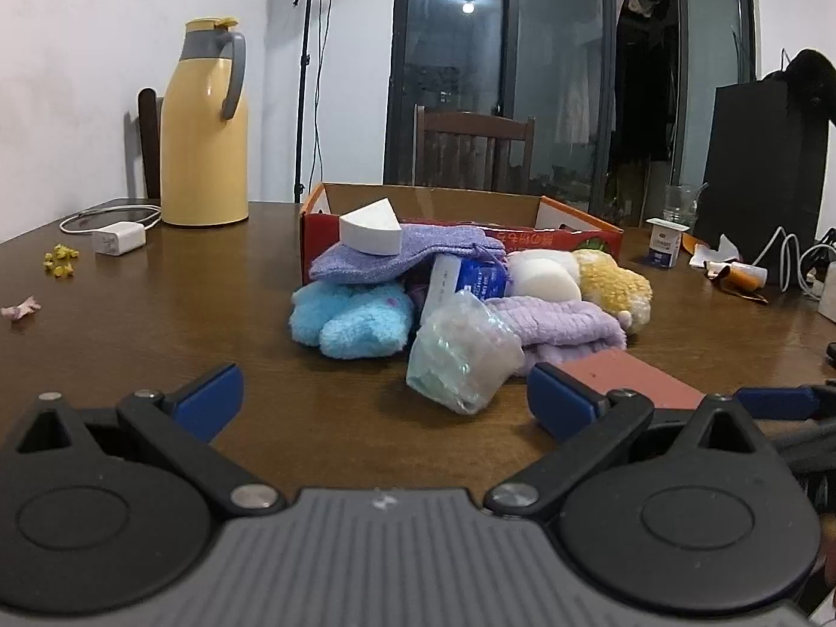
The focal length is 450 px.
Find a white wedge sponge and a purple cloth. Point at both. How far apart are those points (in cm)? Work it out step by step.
White wedge sponge: at (371, 229), depth ≈ 28.7 cm
Purple cloth: at (389, 256), depth ≈ 29.7 cm
Offset across the image ≈ 2.1 cm
Depth offset = 29.7 − 28.7 = 1.0 cm
Distance = √(offset across the image² + depth offset²) = √(2.1² + 1.0²) = 2.3 cm
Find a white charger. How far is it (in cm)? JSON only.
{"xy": [120, 238], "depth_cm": 45.3}
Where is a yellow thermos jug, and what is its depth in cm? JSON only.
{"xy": [204, 127], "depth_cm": 56.5}
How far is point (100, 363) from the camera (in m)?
0.250
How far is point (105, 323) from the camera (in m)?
0.303
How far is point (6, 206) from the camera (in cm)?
48.9
